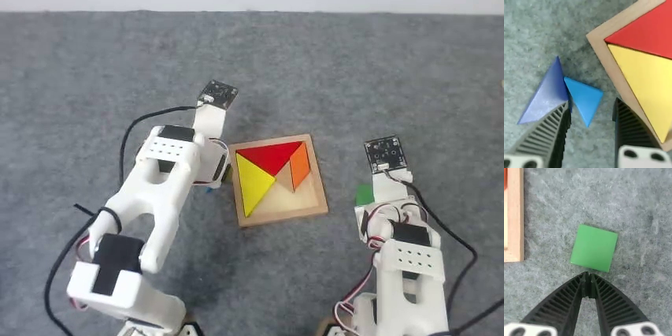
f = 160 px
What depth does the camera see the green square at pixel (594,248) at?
The camera is separated from the green square at pixel (594,248) by 14.1 centimetres.
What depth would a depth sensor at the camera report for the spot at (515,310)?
The estimated depth of the spot at (515,310) from the camera is 13.7 centimetres.
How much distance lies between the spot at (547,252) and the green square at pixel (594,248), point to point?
The Euclidean distance from the spot at (547,252) to the green square at pixel (594,248) measures 4.1 centimetres.
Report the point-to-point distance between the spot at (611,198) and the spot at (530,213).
The spot at (611,198) and the spot at (530,213) are 7.3 centimetres apart.
